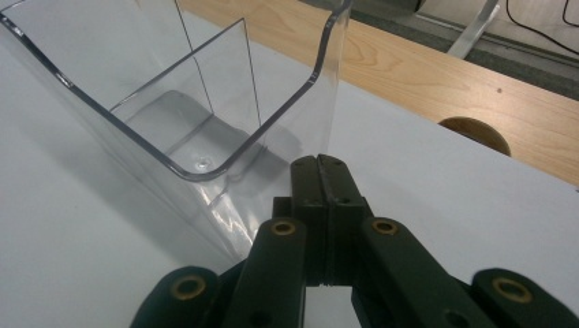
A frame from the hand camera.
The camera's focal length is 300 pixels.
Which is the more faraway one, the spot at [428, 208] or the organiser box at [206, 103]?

The organiser box at [206, 103] is the more distant one.

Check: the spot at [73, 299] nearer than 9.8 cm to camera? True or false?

False

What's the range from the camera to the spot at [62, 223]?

Depth: 15.3 cm.

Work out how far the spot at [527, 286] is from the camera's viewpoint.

The depth is 5.6 cm.

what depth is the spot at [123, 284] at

Close to 13.6 cm.

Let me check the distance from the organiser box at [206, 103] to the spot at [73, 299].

Looks like 12.9 cm.

